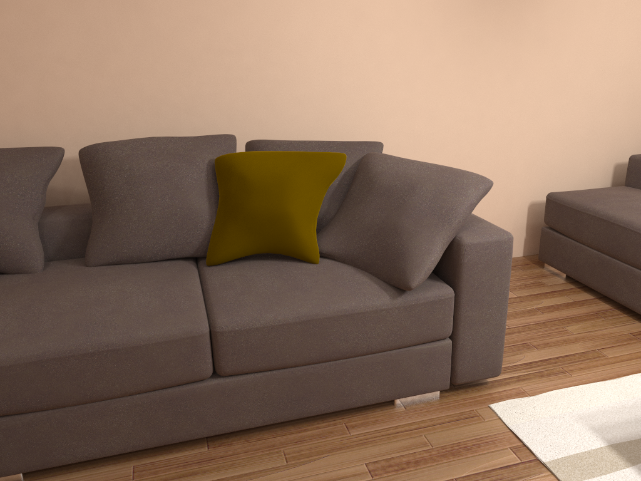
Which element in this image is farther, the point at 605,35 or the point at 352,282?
the point at 605,35

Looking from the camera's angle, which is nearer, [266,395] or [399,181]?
[266,395]

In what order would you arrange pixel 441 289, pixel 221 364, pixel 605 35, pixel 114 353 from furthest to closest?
pixel 605 35 > pixel 441 289 > pixel 221 364 > pixel 114 353

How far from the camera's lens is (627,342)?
9.63 ft

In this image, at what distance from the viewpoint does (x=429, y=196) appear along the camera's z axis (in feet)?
7.77

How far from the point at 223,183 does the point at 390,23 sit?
1.55m

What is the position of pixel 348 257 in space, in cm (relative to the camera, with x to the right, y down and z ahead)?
(13, 7, 251)

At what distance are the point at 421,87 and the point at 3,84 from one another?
240 centimetres

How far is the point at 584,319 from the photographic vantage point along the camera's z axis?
126 inches

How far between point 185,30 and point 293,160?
1.08 metres

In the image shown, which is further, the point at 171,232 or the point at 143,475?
the point at 171,232

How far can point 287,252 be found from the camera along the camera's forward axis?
8.37 ft

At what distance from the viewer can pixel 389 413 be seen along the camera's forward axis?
2421mm

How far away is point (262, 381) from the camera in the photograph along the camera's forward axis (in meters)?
2.21

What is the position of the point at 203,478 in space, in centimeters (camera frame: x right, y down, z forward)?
(-44, 89, 208)

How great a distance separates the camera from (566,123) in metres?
3.92

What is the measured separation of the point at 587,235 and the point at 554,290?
1.33ft

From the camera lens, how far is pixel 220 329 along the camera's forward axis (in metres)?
2.09

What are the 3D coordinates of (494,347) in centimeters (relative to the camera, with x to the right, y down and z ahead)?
(78, 48, 248)

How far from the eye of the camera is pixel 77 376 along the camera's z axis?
6.50 feet

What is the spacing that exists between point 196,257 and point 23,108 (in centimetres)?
125

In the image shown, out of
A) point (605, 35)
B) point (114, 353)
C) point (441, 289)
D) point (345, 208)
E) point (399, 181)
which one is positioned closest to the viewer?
point (114, 353)

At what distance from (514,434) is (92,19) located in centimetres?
287
